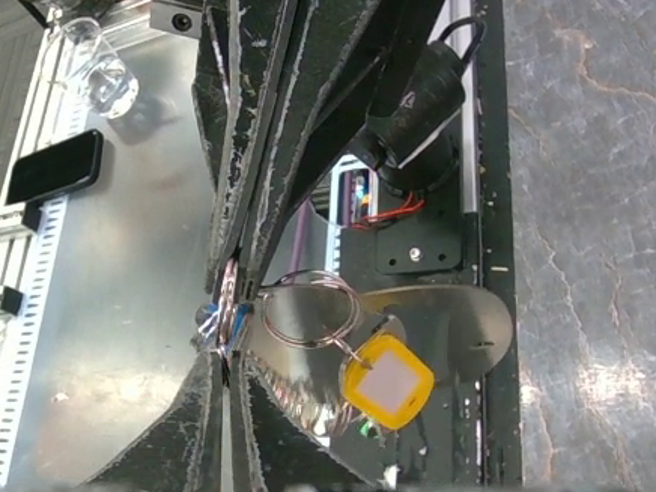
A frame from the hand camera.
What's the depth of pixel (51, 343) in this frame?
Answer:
~66.3 cm
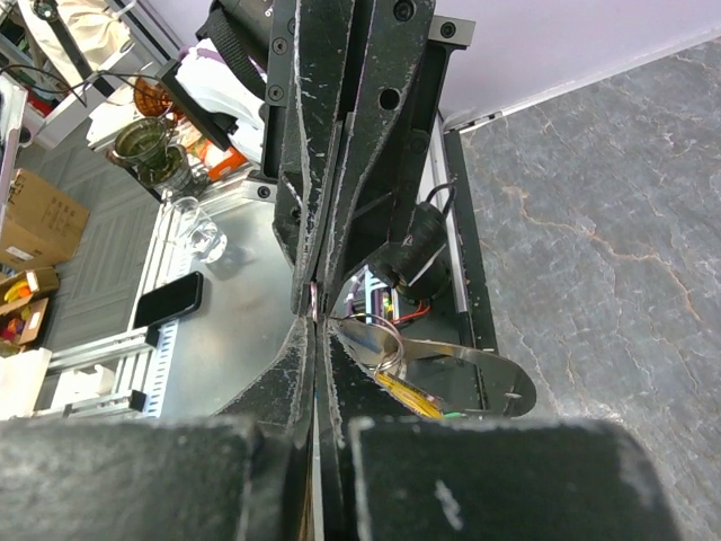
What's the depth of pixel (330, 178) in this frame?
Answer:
~16.0 cm
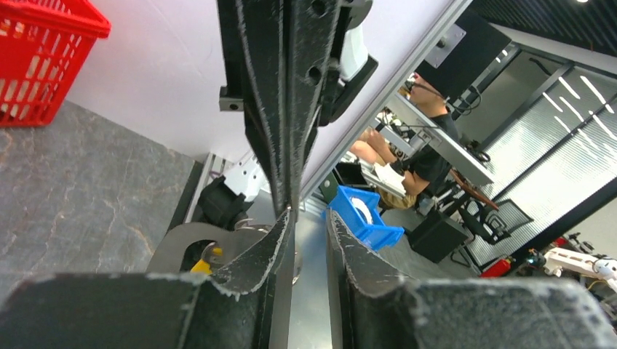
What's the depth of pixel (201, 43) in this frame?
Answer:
~69.9 cm
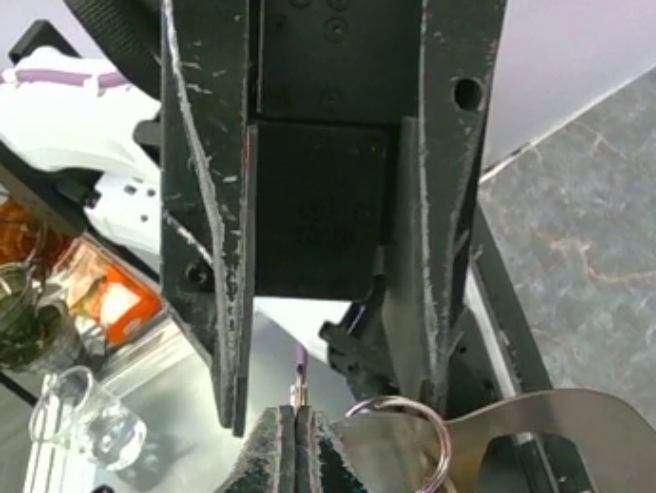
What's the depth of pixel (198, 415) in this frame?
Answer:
~81.6 cm
